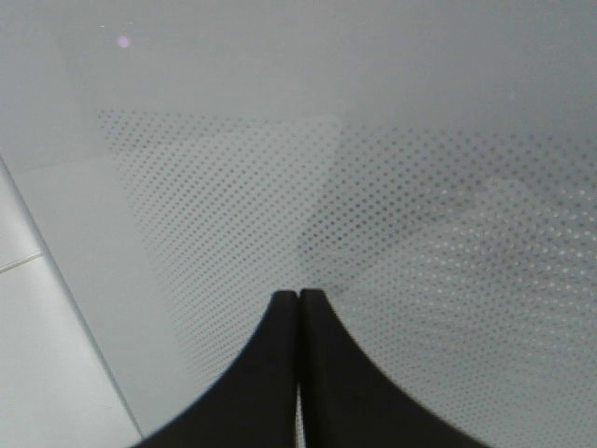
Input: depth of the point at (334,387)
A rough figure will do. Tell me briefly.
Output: Approximately 7 centimetres.
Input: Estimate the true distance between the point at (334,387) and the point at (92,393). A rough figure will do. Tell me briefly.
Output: That's roughly 23 centimetres.
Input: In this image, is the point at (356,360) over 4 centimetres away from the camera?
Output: yes
